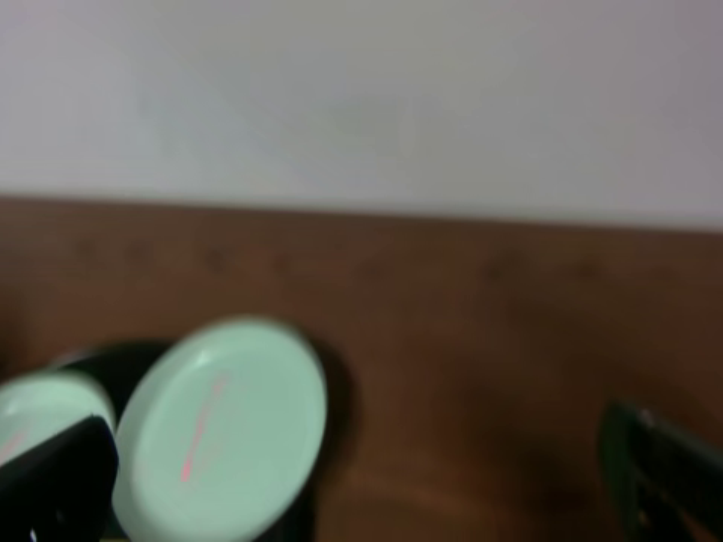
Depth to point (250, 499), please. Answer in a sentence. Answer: The distance from the camera to point (250, 499) is 358 mm.
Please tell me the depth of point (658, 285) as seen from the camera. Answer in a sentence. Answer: The z-distance from the camera to point (658, 285) is 502 mm.
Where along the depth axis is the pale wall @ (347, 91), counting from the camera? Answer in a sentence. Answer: The pale wall @ (347, 91) has a depth from the camera of 524 mm.
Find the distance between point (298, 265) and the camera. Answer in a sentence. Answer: The camera depth at point (298, 265) is 576 mm.
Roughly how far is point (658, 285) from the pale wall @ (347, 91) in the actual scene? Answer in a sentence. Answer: From point (658, 285) to the pale wall @ (347, 91) it is 379 mm.
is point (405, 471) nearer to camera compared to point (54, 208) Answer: Yes
